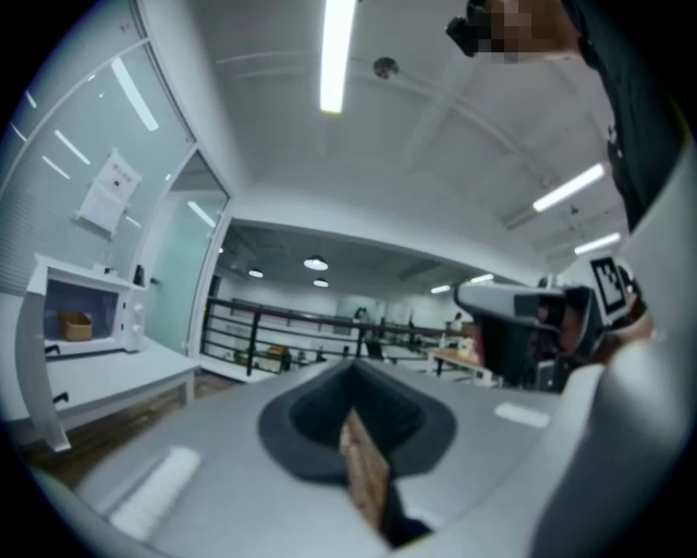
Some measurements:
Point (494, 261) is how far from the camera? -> About 2.573 metres from the camera.
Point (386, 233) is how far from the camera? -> About 2.227 metres from the camera.
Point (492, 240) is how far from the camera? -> About 2.687 metres from the camera.
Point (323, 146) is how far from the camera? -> About 2.189 metres from the camera.
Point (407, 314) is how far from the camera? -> About 6.694 metres from the camera.
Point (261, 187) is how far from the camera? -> About 2.114 metres from the camera.
